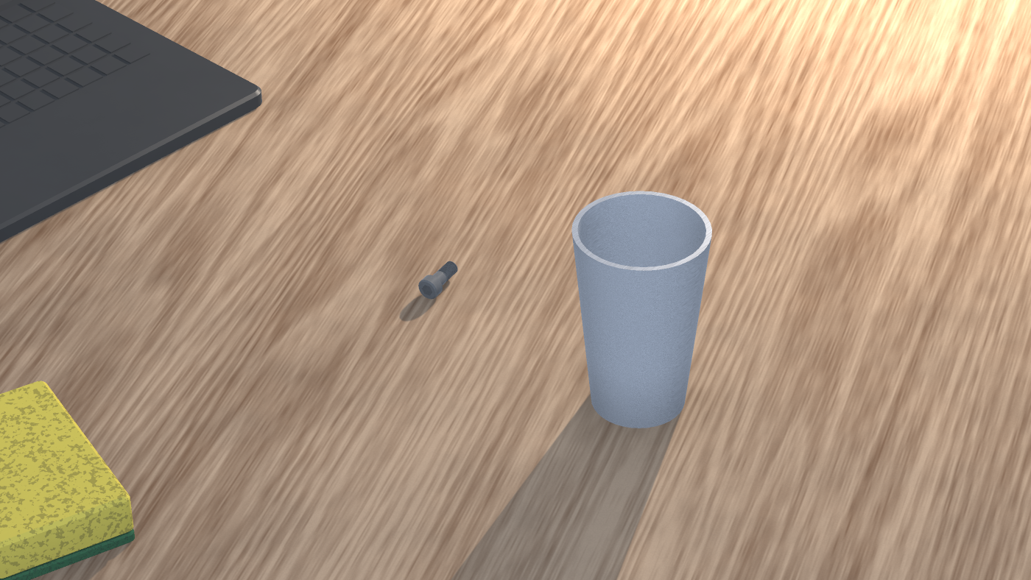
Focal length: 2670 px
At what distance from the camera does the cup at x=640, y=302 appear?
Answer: 1.3 m
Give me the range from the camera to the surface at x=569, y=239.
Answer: 1.5 m
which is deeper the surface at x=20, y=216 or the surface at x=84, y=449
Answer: The surface at x=20, y=216
